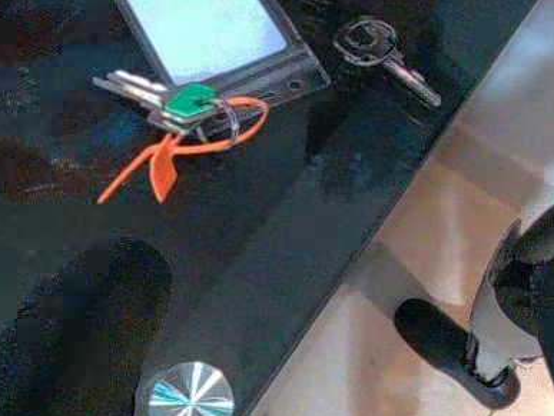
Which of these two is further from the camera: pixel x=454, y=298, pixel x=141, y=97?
pixel x=454, y=298
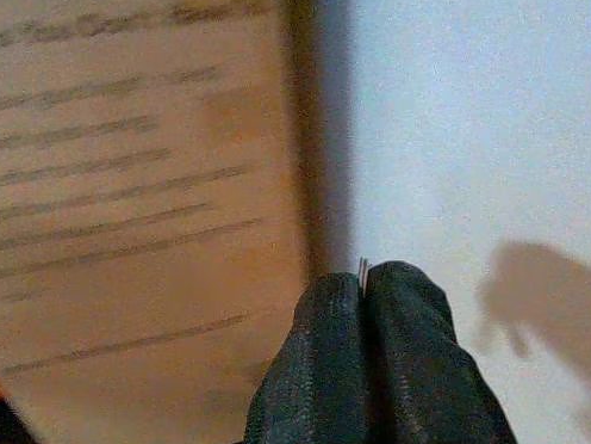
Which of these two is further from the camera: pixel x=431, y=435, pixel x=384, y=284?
pixel x=384, y=284
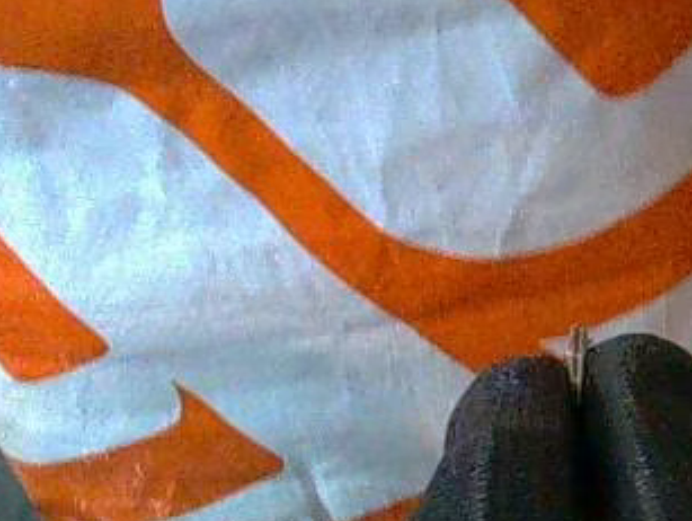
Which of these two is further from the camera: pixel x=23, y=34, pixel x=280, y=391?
pixel x=280, y=391
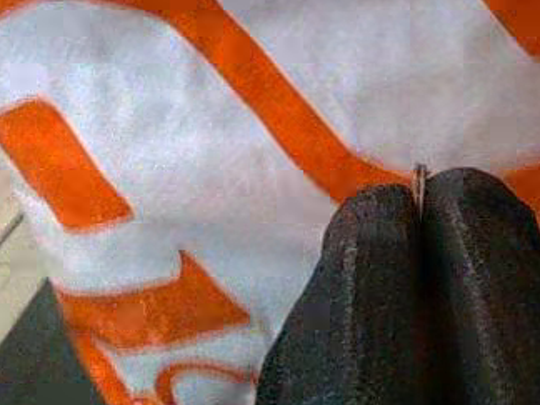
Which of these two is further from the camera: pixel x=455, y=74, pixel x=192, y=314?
pixel x=192, y=314
